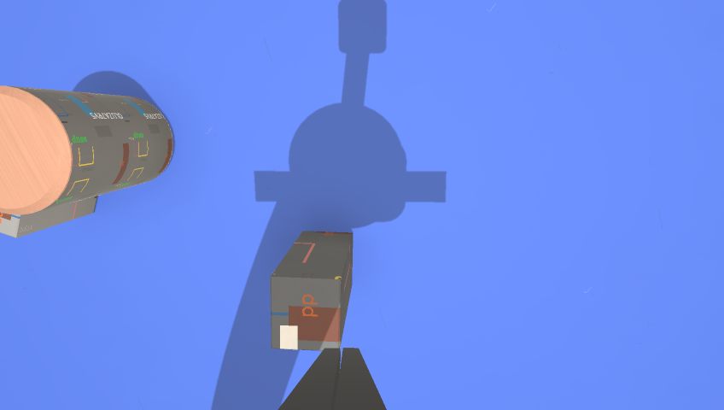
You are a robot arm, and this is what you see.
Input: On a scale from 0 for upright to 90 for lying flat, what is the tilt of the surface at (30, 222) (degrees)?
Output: 0
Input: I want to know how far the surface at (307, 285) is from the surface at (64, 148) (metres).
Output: 0.143
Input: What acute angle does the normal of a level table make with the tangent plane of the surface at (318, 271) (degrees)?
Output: 0
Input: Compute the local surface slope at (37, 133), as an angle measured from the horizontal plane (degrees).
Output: 0
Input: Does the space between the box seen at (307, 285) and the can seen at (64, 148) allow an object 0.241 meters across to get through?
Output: no
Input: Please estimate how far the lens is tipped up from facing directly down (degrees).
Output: 11
